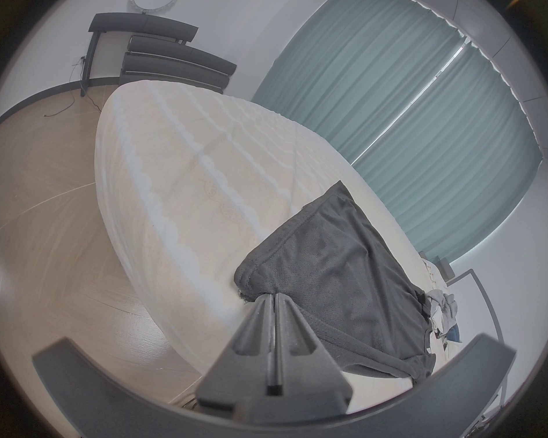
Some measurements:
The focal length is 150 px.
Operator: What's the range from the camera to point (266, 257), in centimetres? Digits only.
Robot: 11.9
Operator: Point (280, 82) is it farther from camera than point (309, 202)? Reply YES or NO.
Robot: YES
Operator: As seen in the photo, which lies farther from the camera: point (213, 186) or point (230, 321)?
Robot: point (213, 186)
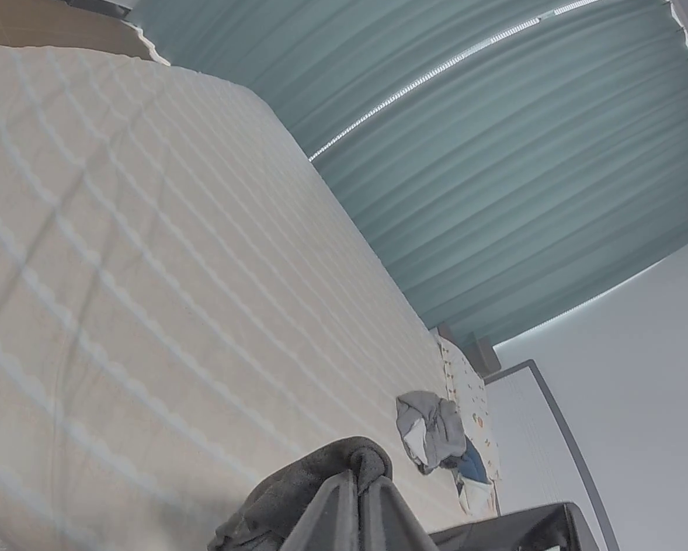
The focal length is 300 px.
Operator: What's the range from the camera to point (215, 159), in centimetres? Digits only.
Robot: 66.5
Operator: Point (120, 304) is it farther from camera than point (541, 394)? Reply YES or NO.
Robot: NO
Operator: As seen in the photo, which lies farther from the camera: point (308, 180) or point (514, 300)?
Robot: point (514, 300)
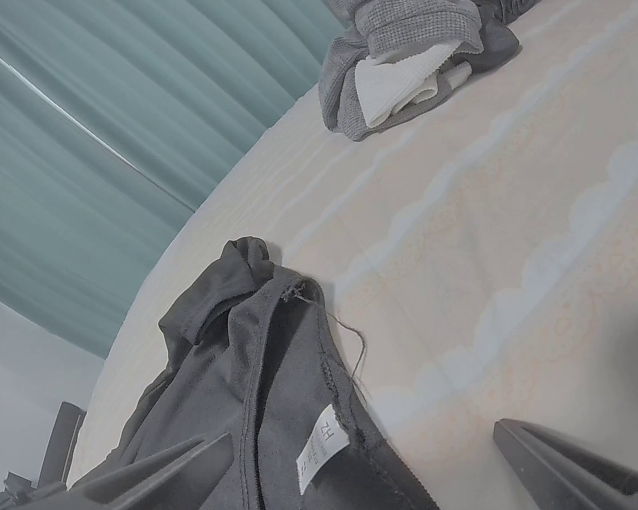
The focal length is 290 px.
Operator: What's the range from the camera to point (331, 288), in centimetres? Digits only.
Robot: 15.6
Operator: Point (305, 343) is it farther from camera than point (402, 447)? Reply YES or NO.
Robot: YES
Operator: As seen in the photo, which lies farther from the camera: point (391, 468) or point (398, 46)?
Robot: point (398, 46)
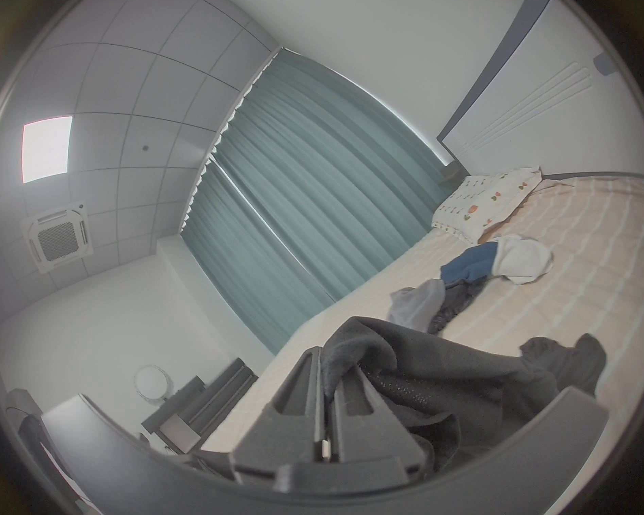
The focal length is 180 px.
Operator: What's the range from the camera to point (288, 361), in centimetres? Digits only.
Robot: 108.7
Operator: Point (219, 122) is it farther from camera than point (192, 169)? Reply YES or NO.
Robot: NO
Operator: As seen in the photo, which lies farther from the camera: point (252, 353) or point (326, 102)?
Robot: point (252, 353)
